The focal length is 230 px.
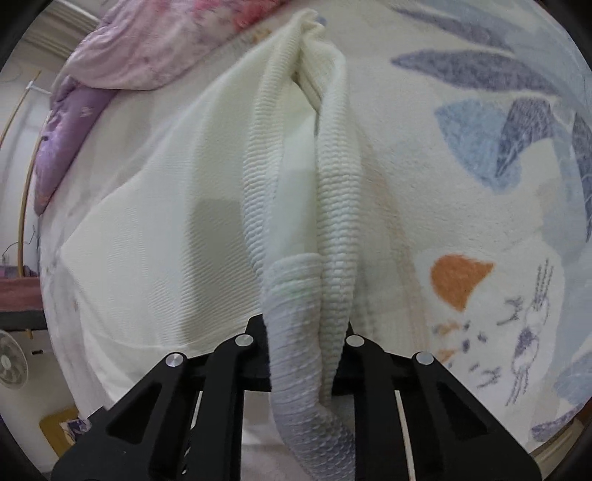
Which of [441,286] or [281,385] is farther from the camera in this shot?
[441,286]

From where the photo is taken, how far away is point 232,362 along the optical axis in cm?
6.7

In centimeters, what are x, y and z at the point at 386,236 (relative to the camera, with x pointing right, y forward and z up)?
(6.1, 14.8, 0.4)

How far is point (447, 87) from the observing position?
0.442ft

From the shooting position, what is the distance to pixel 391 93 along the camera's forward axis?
15.2cm

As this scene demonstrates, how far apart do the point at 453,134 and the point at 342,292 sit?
15.9cm

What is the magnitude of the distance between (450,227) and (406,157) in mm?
60

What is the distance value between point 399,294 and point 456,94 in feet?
0.586

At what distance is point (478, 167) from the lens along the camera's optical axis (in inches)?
4.99

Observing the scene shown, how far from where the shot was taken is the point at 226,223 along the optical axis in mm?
165

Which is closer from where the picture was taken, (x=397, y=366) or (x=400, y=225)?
(x=397, y=366)

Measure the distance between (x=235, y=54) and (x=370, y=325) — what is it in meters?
0.335

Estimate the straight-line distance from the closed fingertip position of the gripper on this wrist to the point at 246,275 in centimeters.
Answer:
5.0

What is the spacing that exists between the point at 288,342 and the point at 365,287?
0.323 feet

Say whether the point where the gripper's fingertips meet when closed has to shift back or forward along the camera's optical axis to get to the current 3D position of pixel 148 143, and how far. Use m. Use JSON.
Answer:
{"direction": "forward", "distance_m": 0.114}

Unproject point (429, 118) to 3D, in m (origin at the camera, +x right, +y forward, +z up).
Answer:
(0.105, 0.141, 0.098)

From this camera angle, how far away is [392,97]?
0.152 m

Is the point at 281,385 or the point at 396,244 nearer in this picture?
the point at 281,385

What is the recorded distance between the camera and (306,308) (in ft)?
0.218

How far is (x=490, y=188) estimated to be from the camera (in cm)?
12.3

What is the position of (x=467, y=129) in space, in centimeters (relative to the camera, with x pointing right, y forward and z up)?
(13.7, 12.9, 9.0)

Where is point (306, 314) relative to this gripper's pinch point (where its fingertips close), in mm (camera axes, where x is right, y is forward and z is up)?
(2, -63, 15)

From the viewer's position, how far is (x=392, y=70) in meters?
0.153

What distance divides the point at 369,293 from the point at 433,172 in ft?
0.322

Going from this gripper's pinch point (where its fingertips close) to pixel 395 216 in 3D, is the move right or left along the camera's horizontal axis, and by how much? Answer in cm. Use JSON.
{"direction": "right", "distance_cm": 6.7}
